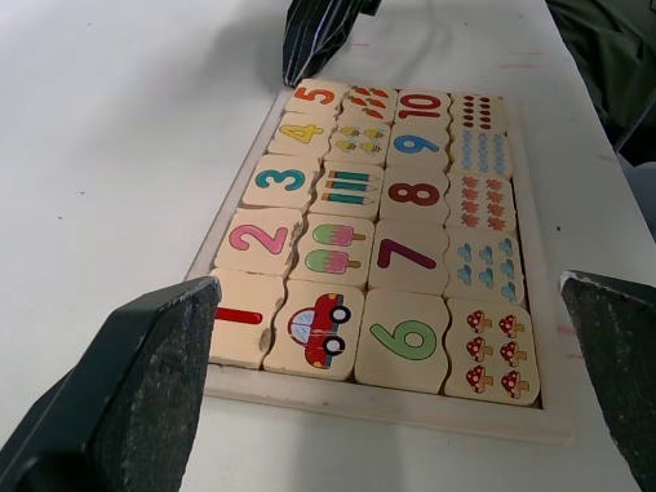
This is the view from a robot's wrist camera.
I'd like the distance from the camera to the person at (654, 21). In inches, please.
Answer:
About 30.4 inches.
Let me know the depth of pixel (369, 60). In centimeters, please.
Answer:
About 31.4 centimeters.
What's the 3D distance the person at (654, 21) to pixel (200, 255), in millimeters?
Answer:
About 879 millimeters.
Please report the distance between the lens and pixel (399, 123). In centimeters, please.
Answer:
About 25.7 centimeters.
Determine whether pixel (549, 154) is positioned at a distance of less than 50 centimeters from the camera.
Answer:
Yes.
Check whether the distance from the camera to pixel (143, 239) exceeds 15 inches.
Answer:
No.
